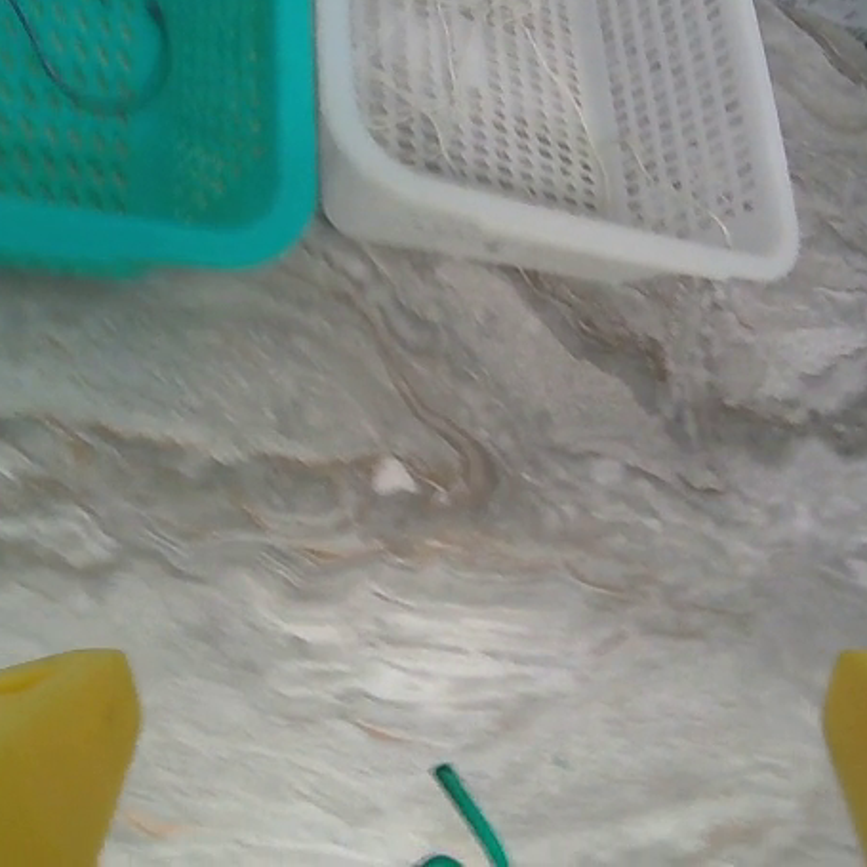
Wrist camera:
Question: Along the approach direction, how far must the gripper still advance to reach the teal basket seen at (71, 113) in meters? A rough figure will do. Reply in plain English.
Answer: The forward offset of the teal basket seen at (71, 113) from the gripper's fingertips along the approach axis is 0.27 meters.

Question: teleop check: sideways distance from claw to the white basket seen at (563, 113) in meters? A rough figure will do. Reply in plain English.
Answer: The left-right offset of the white basket seen at (563, 113) with respect to the end effector is 0.05 meters right.

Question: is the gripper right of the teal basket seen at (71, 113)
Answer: Yes

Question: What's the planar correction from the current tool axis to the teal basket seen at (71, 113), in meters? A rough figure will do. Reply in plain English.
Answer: To line the gripper up with the teal basket seen at (71, 113) in its own frame, it should move 0.17 meters left and 0.05 meters up.

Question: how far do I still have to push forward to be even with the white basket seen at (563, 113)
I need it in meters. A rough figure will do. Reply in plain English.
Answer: In the pointing direction, the distance still to close between the jaws and the white basket seen at (563, 113) is 0.44 meters.

